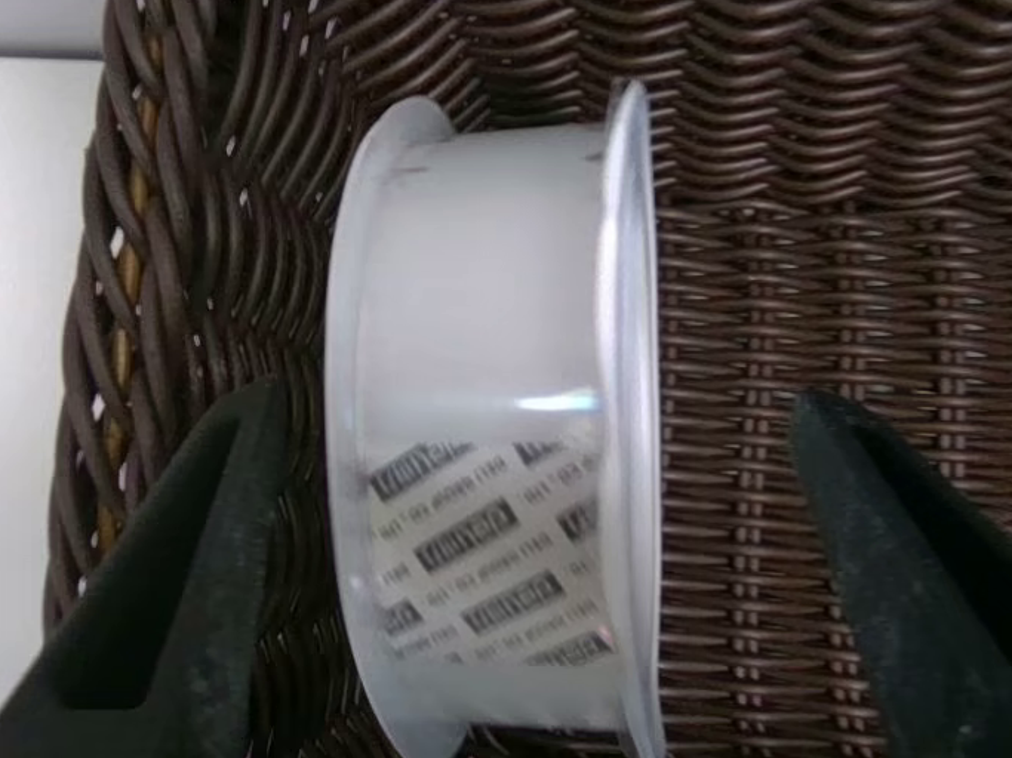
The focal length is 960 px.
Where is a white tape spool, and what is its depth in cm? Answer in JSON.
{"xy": [491, 425], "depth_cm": 11.5}
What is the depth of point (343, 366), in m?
0.116
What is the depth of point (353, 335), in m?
0.117
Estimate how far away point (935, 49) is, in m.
0.167
